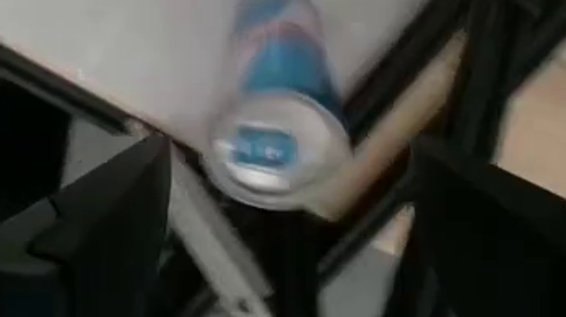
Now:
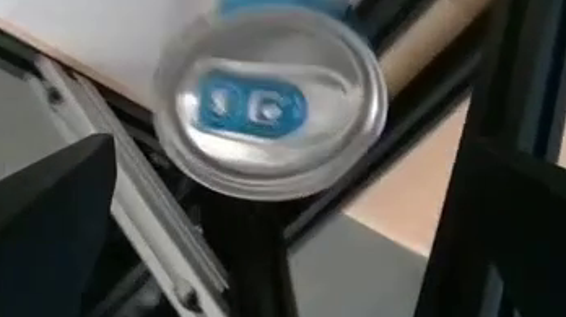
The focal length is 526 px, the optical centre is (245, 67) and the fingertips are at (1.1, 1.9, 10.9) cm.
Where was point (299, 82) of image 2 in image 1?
[292, 134]
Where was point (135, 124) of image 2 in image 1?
[197, 169]
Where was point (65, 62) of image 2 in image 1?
[148, 123]
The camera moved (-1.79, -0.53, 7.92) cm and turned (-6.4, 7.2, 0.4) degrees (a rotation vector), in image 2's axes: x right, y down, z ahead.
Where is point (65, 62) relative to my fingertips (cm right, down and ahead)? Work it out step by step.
In image 1: (148, 123)
Lens distortion: small, but the point shifts too little to triangulate reliably
Estimated depth ≈ 24.0 cm
Right of the camera = (x - centre x) · depth / focal length = (65 - 245) · 24.0 / 526 = -8.2 cm
Down from the camera = (y - centre y) · depth / focal length = (62 - 67) · 24.0 / 526 = -0.2 cm
From the fingertips = (right, down, depth) - fingertips = (-8.2, -0.2, 24.0) - (1.1, 1.9, 10.9) = (-9.3, -2.1, 13.1) cm
Would closing now pinch that exact spot? no
